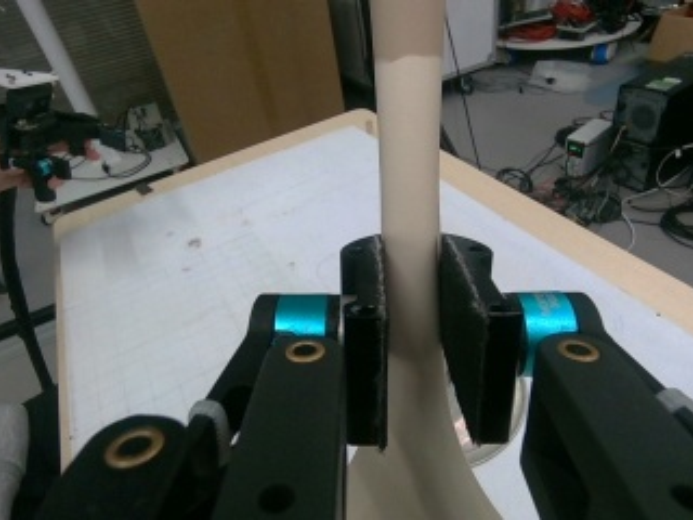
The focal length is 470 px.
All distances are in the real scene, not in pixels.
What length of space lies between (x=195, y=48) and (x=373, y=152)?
1473 mm

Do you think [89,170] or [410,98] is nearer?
[410,98]

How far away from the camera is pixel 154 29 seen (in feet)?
5.935

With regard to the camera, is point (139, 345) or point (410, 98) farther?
point (139, 345)

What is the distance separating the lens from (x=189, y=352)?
1.570 feet

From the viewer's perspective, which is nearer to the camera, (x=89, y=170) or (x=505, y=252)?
(x=505, y=252)

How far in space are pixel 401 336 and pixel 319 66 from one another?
7.133 ft

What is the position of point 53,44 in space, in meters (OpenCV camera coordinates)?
(-1.208, -0.889, 1.968)

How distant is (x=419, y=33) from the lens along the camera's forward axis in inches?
3.50

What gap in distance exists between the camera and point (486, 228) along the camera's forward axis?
0.543 meters

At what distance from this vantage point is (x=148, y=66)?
9.078 ft

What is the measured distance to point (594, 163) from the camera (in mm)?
1694

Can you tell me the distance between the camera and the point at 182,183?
2.594 ft

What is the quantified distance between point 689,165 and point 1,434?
6.237 ft

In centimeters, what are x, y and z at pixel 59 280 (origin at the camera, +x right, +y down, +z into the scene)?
(-37.3, 2.7, 62.2)

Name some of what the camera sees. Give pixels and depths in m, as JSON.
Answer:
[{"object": "handle", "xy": [408, 131], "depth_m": 0.095}]

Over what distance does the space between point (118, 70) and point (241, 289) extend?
270.6cm

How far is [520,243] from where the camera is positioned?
20.04 inches
